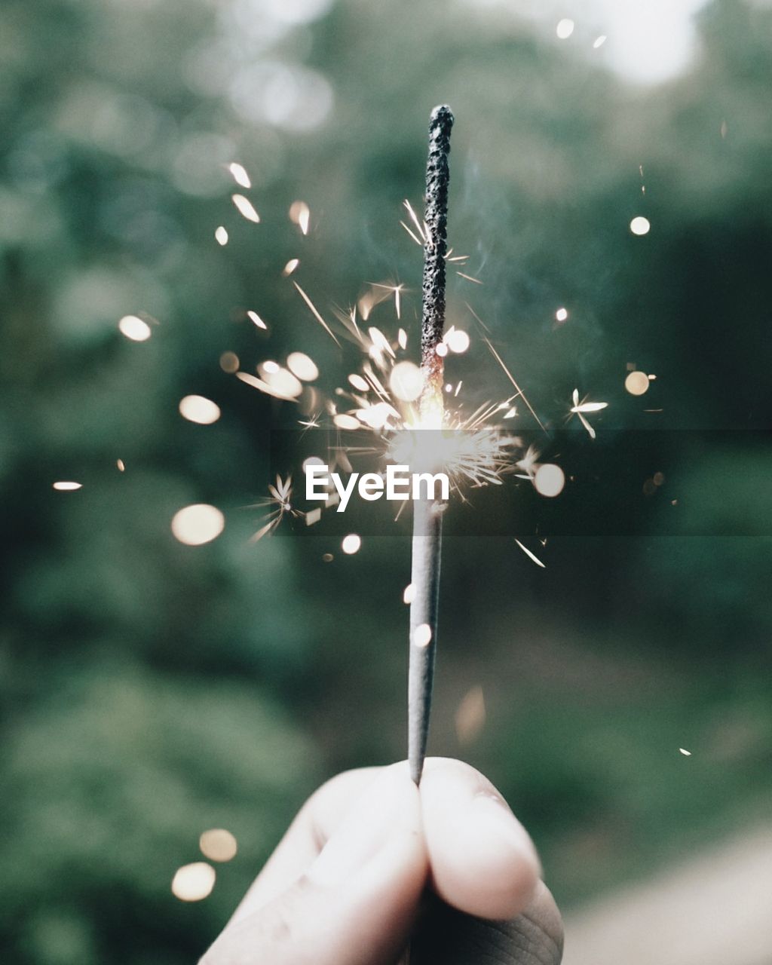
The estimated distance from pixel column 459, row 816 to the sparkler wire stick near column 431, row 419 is 6.6 centimeters.
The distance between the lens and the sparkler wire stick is 17.9 centimeters.
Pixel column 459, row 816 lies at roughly 17.5 centimeters from the camera.
